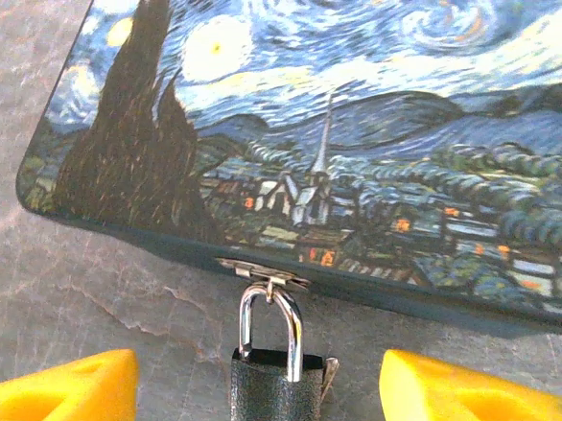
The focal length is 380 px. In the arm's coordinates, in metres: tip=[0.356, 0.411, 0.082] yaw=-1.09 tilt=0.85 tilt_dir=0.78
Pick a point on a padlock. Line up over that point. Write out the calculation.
Padlock: at (275, 405)
Going straight down, the gripper lands at: (285, 367)
Offset right in the picture ≈ -0.005 m
Offset up in the picture ≈ -0.011 m
Picture right, in the arm's axes = (cos(yaw), sin(yaw)) = (cos(-1.09), sin(-1.09)) = (0.462, -0.887)
Picture up, in the arm's axes = (-sin(yaw), cos(yaw)) = (0.887, 0.462)
Move = offset right · picture right + offset up · picture up = -0.005 · (0.462, -0.887) + (-0.011) · (0.887, 0.462) = (-0.012, -0.001) m
New position = tip + move = (0.356, 0.411) + (-0.012, -0.001) = (0.344, 0.410) m
Distance to move = √((-0.012)² + (-0.001)²) = 0.012 m
Lined up already (within 0.02 m)? 0.012 < 0.02, so yes
